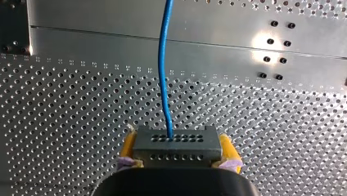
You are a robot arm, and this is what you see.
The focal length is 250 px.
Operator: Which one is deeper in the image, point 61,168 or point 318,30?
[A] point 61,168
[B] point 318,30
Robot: [A] point 61,168
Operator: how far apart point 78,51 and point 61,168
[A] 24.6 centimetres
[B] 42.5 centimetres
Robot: [A] 24.6 centimetres
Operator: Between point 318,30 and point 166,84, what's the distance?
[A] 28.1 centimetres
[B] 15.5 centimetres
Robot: [A] 28.1 centimetres
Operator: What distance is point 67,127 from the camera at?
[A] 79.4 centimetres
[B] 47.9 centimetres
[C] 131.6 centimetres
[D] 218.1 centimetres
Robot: [B] 47.9 centimetres
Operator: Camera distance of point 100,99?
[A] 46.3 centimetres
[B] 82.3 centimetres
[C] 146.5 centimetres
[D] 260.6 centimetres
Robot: [A] 46.3 centimetres
